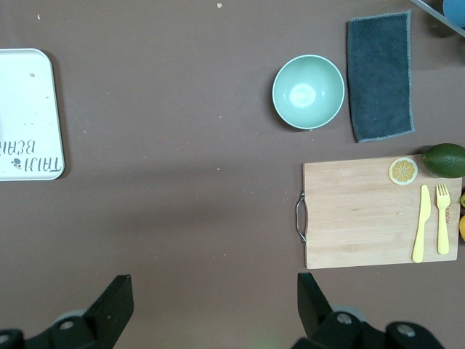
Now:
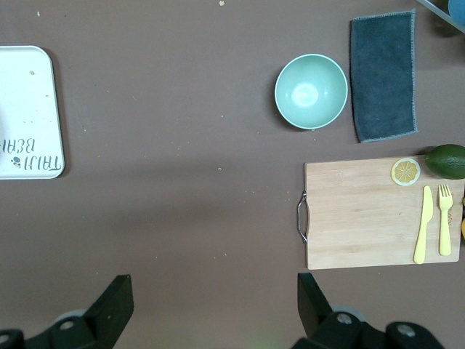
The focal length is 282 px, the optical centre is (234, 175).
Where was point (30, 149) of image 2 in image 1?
[31, 150]
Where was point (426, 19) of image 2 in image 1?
[421, 19]
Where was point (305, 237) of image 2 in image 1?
[304, 236]
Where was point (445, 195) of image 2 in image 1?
[442, 194]
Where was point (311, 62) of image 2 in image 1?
[308, 62]
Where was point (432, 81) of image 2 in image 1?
[428, 80]
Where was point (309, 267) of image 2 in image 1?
[308, 267]
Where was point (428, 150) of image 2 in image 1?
[425, 150]
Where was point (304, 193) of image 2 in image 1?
[303, 193]
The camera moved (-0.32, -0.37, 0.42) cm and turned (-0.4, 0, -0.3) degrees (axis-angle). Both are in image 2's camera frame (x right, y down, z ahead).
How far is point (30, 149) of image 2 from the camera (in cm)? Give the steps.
Same point in image 1: (31, 150)
Lens distortion: small
Corrected for the turn = (31, 150) rotated by (0.4, 0, 0.3) degrees = (31, 147)
Parallax in y = 147 − 149 = -2 px, too small to triangulate
Estimated depth ≈ 59.1 cm
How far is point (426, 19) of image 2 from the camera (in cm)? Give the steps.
Same point in image 1: (421, 19)
Lens distortion: small
Corrected for the turn = (421, 19) rotated by (0.4, 0, 0.3) degrees = (423, 17)
Parallax in x = 423 − 426 = -3 px, too small to triangulate
Estimated depth ≈ 53.8 cm
